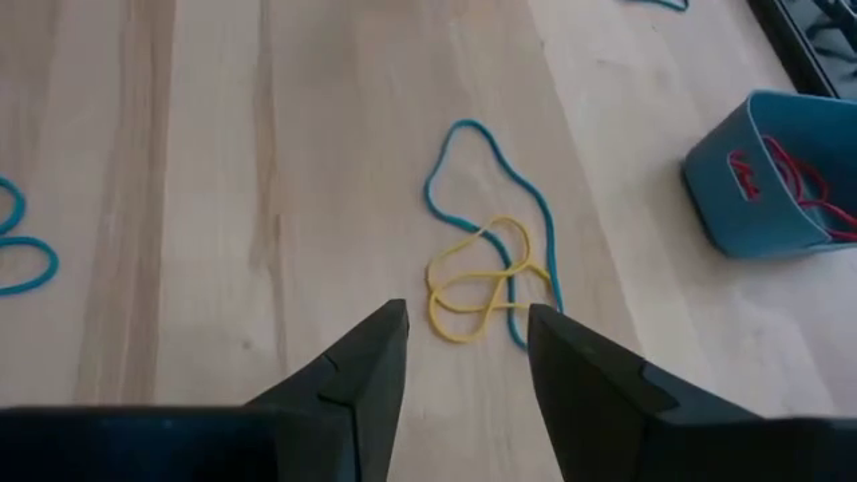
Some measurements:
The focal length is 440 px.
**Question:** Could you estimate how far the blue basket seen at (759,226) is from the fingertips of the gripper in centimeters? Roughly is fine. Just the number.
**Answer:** 25

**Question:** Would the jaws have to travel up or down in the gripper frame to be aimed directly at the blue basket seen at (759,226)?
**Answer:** down

